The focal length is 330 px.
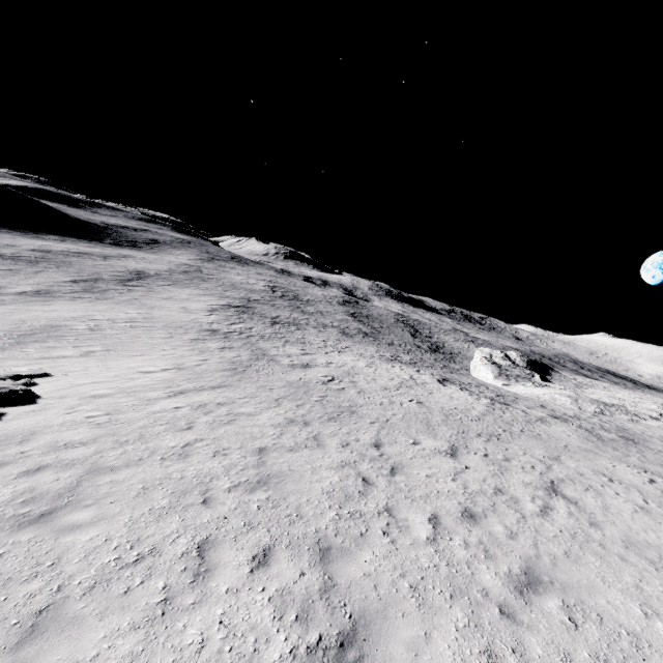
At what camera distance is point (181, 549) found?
19.1 feet

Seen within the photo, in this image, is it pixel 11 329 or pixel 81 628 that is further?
pixel 11 329

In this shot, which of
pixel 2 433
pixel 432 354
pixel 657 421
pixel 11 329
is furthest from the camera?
pixel 432 354

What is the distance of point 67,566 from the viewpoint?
524 centimetres

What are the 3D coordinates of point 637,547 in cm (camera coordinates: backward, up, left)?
(-795, -518, -734)

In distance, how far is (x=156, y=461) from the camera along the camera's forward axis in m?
8.57

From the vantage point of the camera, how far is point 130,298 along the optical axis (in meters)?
43.0

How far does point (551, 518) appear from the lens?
8656 millimetres

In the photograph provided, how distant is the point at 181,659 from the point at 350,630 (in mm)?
2232

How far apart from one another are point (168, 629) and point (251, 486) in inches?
139

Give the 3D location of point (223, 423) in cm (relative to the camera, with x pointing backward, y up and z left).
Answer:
(-1156, -320, 378)

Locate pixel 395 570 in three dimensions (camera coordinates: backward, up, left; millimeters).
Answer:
(-6008, -4328, -1155)

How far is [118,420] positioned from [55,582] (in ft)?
21.9

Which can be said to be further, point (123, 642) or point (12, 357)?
point (12, 357)

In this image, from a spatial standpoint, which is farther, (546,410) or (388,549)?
(546,410)

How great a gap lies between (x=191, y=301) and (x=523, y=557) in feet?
163

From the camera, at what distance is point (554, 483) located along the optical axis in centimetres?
1099

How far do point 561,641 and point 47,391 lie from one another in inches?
681

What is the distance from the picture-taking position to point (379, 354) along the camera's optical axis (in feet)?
140

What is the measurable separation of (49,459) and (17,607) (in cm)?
450

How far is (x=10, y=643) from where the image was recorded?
4.07 meters

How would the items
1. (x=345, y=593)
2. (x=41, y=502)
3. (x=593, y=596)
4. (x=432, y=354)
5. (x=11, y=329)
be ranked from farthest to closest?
(x=432, y=354) > (x=11, y=329) > (x=41, y=502) > (x=593, y=596) > (x=345, y=593)

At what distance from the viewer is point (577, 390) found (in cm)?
4538
